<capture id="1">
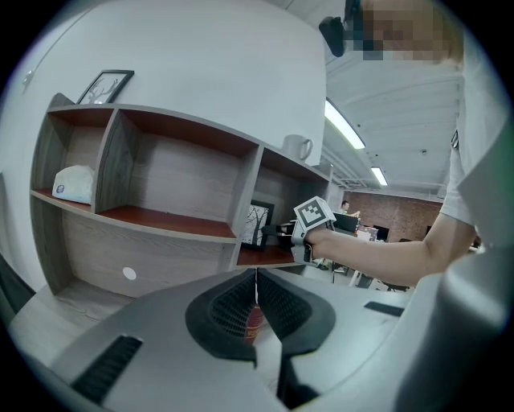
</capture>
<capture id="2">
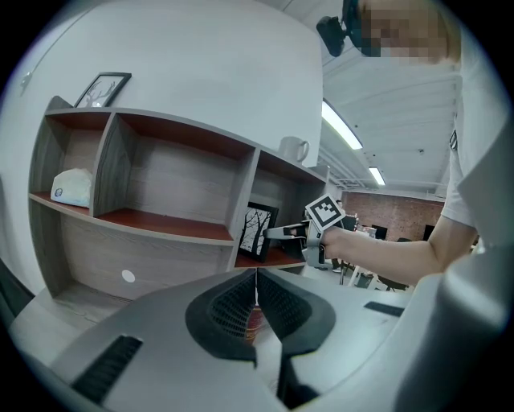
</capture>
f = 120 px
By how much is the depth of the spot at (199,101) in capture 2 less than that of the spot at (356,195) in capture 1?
351.9 centimeters.
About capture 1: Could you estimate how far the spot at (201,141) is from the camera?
27.7 centimeters.
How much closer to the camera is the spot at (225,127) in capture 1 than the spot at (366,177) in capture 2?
286.6 centimeters.
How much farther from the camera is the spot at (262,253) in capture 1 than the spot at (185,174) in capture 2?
6.4 centimeters.
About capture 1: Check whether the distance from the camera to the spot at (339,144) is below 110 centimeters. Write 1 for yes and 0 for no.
0
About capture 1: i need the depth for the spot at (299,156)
32.8 centimeters.
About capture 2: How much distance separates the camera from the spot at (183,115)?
27.2 centimeters.
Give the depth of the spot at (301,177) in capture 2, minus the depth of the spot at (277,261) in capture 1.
5.3 centimeters.
